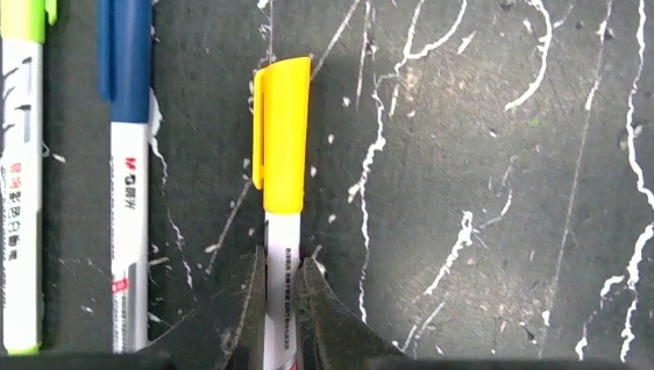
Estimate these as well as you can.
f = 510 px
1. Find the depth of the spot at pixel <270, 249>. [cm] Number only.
14.0
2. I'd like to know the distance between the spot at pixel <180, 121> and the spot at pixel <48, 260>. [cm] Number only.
6.3
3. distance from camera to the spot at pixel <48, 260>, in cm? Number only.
15.2
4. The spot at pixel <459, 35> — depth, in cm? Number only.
14.0
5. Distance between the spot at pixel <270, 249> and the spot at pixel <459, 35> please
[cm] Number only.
7.7
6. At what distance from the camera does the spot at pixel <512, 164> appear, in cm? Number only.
14.5
